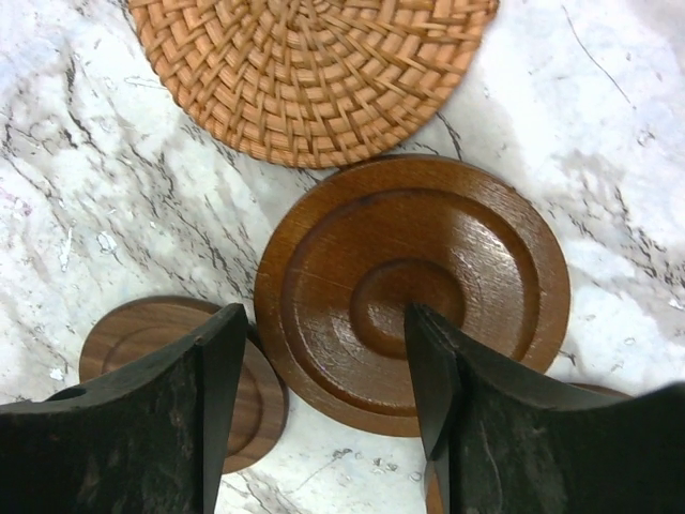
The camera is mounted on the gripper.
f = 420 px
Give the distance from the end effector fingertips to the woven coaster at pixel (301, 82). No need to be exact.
~0.08 m.

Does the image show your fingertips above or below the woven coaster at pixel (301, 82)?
Below.

